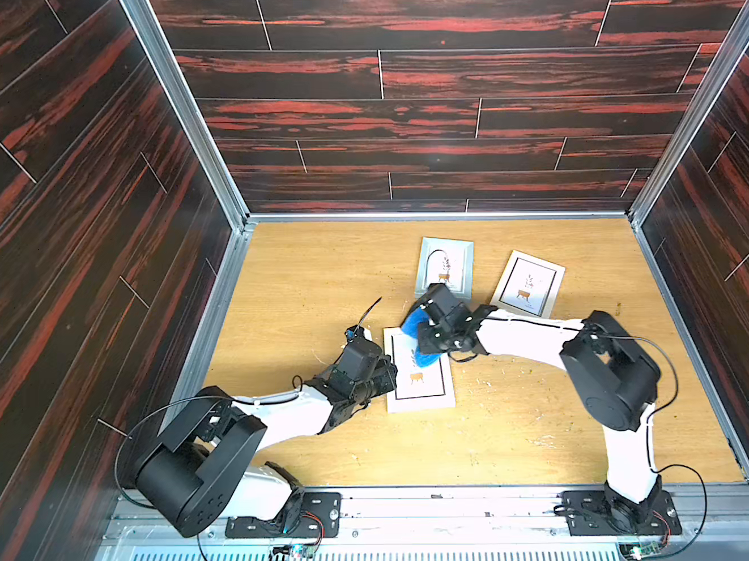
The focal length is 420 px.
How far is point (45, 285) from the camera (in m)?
0.618
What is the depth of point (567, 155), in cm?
109.6
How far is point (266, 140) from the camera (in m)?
1.055
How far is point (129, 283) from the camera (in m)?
0.802
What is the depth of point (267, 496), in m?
0.599
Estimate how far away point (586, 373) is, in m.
0.504
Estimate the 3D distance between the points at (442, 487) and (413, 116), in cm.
80.0
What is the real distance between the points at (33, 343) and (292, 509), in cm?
45.3
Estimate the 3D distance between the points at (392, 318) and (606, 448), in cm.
54.3
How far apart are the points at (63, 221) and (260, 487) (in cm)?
50.9
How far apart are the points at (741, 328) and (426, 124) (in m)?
0.813
